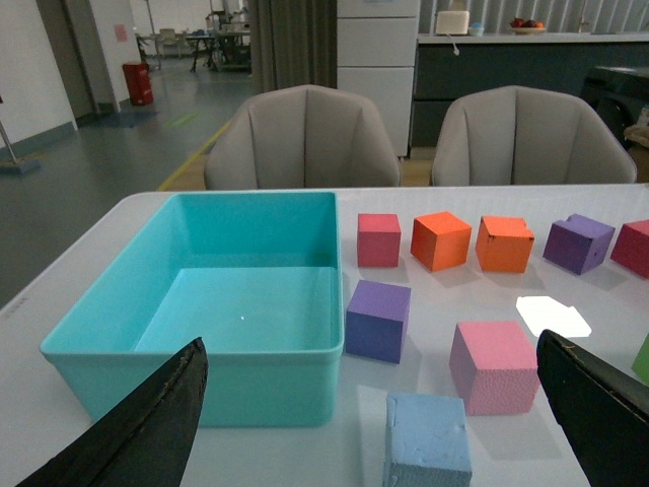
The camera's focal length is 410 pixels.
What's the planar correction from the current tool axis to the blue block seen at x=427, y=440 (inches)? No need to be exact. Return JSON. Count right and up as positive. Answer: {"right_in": 3, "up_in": -7}
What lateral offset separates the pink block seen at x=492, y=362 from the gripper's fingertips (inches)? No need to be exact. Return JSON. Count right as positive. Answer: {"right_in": 5}
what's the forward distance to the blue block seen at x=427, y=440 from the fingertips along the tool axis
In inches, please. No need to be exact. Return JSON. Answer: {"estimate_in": 4}
